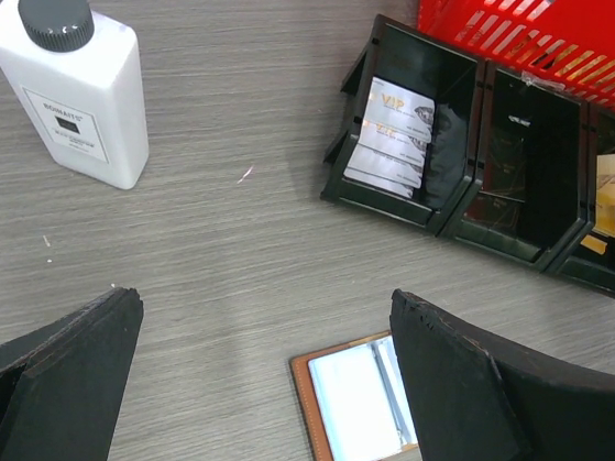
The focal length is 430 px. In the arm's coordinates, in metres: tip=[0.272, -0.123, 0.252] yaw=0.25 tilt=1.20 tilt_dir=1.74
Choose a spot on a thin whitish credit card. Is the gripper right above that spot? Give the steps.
Thin whitish credit card: at (396, 107)
Spot straight below the gripper: (208, 351)
Error right in the image ≈ 0.190 m
Error up in the image ≈ 0.257 m
Image right, in the arm's axes = (cos(yaw), sin(yaw)) = (cos(0.25), sin(0.25)) = (0.969, 0.247)
Image up, in the arm's axes = (-sin(yaw), cos(yaw)) = (-0.247, 0.969)
Move = error right × image right + error up × image up = 0.190 × (0.969, 0.247) + 0.257 × (-0.247, 0.969) = (0.121, 0.296) m
Target = tip + move = (0.272, -0.123) + (0.121, 0.296) = (0.393, 0.173) m
Distance to move = √(0.121² + 0.296²) = 0.320 m
Lined up (within 0.02 m)? 0.320 ≥ 0.02, so no
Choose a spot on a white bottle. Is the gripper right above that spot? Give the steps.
White bottle: at (68, 62)
Spot straight below the gripper: (208, 351)
Error right in the image ≈ -0.096 m
Error up in the image ≈ 0.142 m
Image right, in the arm's axes = (cos(yaw), sin(yaw)) = (cos(0.25), sin(0.25)) = (0.969, 0.247)
Image up, in the arm's axes = (-sin(yaw), cos(yaw)) = (-0.247, 0.969)
Move = error right × image right + error up × image up = -0.096 × (0.969, 0.247) + 0.142 × (-0.247, 0.969) = (-0.128, 0.114) m
Target = tip + move = (0.272, -0.123) + (-0.128, 0.114) = (0.144, -0.009) m
Distance to move = √((-0.128)² + 0.114²) = 0.171 m
Lined up (within 0.02 m)? 0.171 ≥ 0.02, so no
